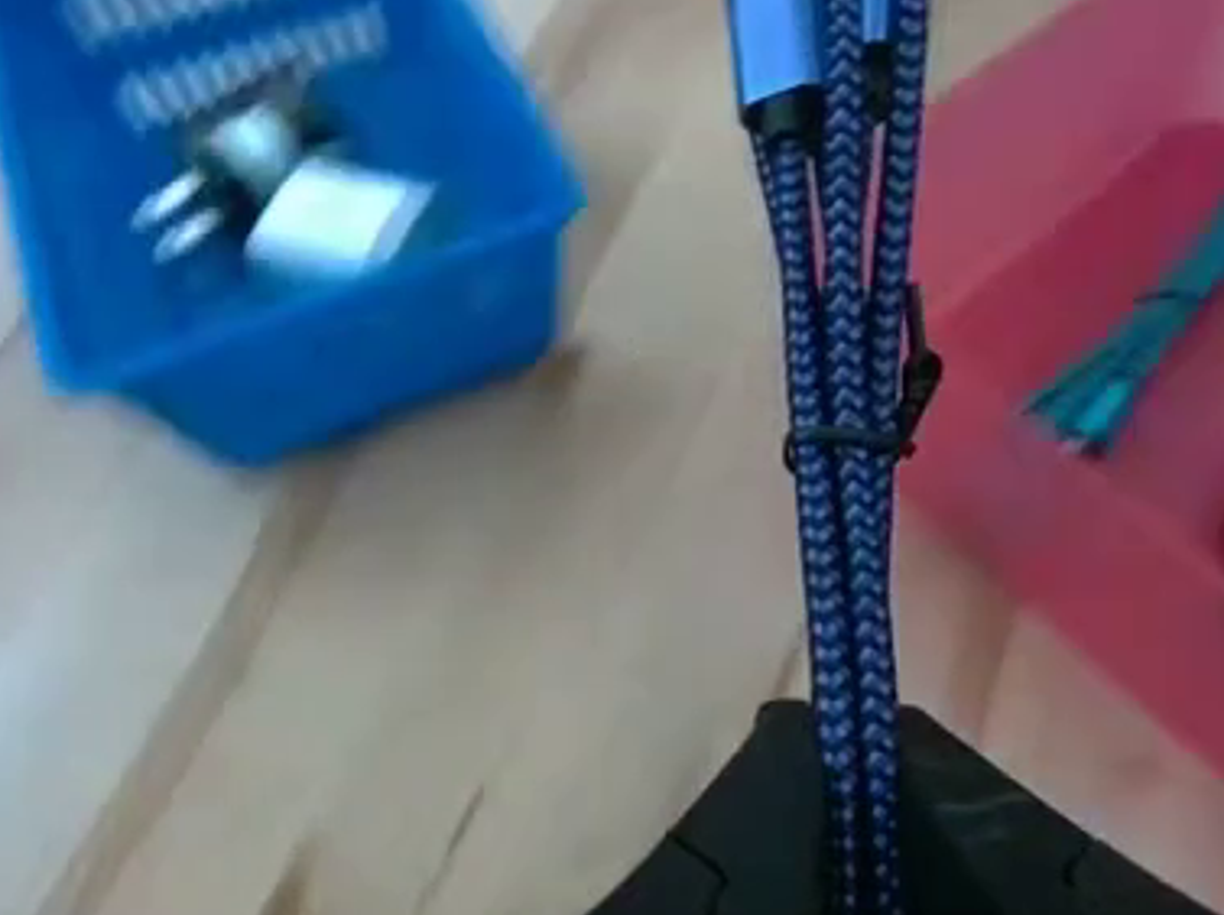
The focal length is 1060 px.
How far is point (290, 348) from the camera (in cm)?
22.2
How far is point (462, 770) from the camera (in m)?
0.228
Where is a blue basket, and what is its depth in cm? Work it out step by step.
Pixel: (271, 365)
Edges: (11, 219), (569, 219)
Size in the image = 569 - 11 = 558 px
Real size ~ 12.0 cm
Distance from the camera = focal length * real size / size in the image = 1060 * 12.0 / 558 = 22.8 cm
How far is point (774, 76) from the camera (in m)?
0.105
